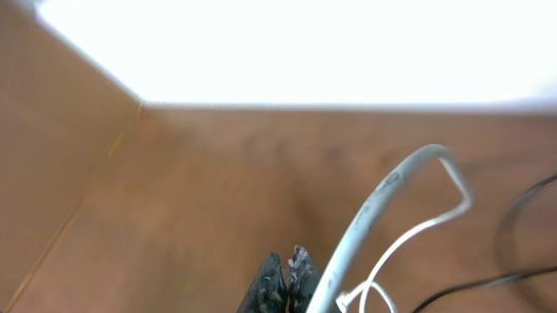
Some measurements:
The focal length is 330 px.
| camera-nearest of the spot at [516, 219] and the spot at [383, 144] | the spot at [516, 219] |
| the spot at [126, 212] vs the spot at [343, 193] farther | the spot at [126, 212] |
| proximity winner the spot at [110, 75] vs the spot at [229, 8] | the spot at [229, 8] |
| depth reading for the spot at [9, 90] | 31.3 in |
